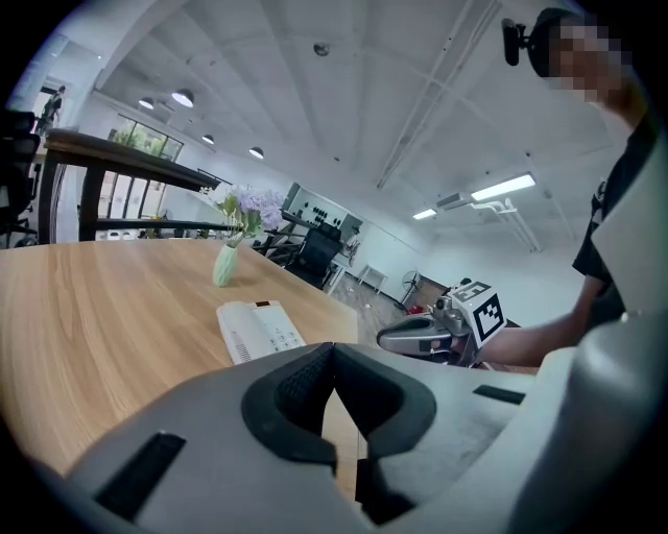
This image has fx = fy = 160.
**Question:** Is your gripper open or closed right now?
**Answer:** Your gripper looks closed, with the tips of its dark fingers meeting.

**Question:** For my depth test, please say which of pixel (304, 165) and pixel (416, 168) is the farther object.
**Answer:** Pixel (304, 165)

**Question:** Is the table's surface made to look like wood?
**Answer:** Yes, it has wood grain.

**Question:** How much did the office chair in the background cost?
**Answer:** I can't tell the chair's price from the photo.

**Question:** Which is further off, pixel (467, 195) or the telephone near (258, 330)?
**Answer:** Pixel (467, 195)

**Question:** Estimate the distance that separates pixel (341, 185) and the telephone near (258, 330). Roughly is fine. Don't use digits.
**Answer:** Five hundred eighty-seven centimetres

